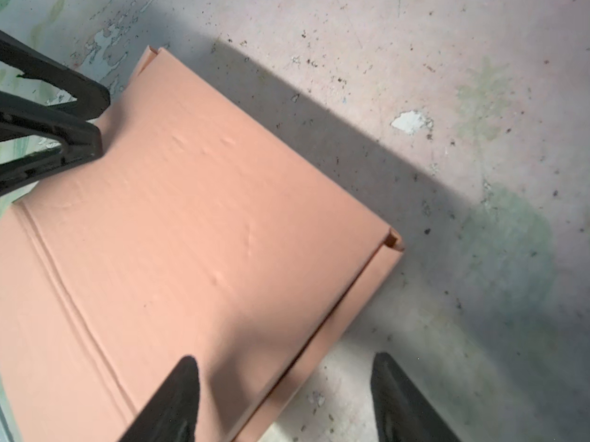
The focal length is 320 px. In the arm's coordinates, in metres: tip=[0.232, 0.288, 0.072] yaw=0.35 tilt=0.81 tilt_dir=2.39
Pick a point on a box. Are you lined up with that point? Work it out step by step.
Box: at (193, 246)
Going straight down, the gripper lands at: (287, 364)
Offset right in the picture ≈ -0.039 m
Offset up in the picture ≈ 0.036 m
Picture right, in the arm's axes = (cos(yaw), sin(yaw)) = (cos(0.35), sin(0.35)) = (0.939, 0.343)
Picture up, in the arm's axes = (-sin(yaw), cos(yaw)) = (-0.343, 0.939)
Move = offset right · picture right + offset up · picture up = -0.039 · (0.939, 0.343) + 0.036 · (-0.343, 0.939) = (-0.049, 0.020) m
Target = tip + move = (0.232, 0.288) + (-0.049, 0.020) = (0.183, 0.308) m
Length of the move = √((-0.049)² + 0.020²) = 0.053 m
Lined up (within 0.02 m)? 0.053 ≥ 0.02, so no
